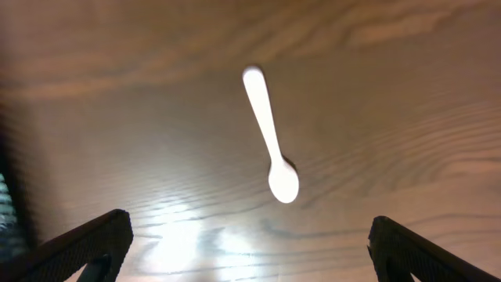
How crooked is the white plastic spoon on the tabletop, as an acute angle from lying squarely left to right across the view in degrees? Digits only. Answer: 70
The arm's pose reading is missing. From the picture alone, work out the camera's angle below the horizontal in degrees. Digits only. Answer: 78
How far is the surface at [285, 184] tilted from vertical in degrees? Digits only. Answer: 90
